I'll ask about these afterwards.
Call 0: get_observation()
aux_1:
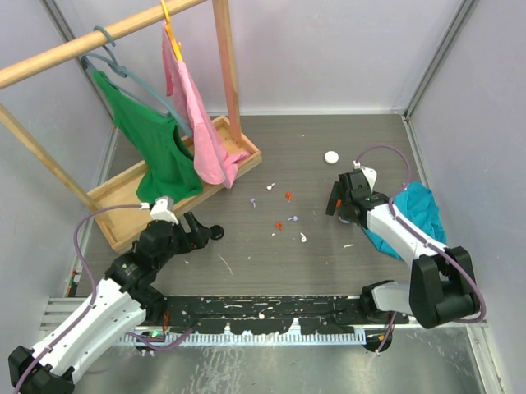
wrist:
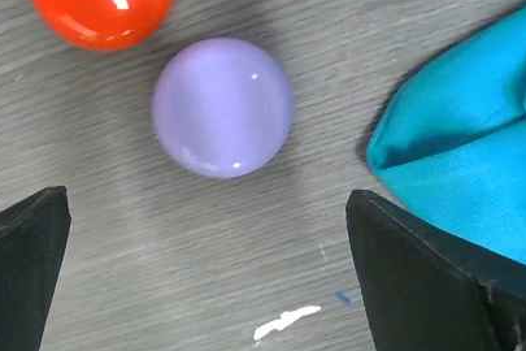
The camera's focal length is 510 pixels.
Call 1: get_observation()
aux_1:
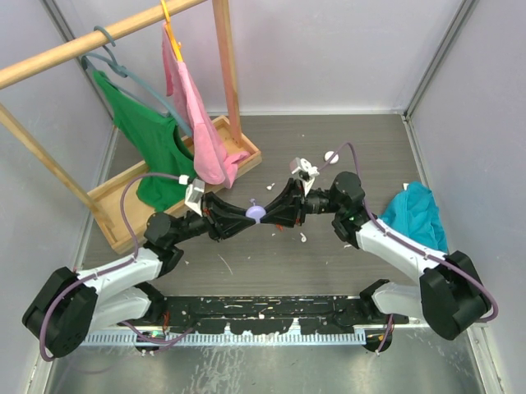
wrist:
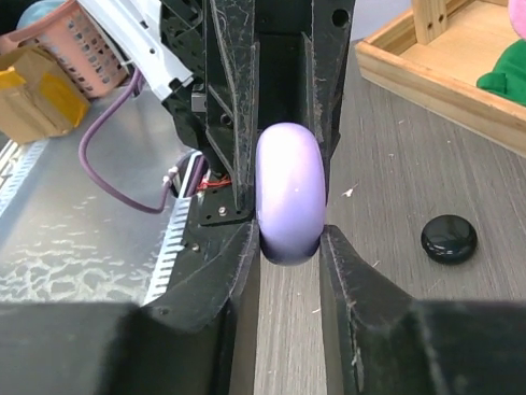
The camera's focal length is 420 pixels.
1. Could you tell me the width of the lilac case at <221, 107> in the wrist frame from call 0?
roughly 49 mm
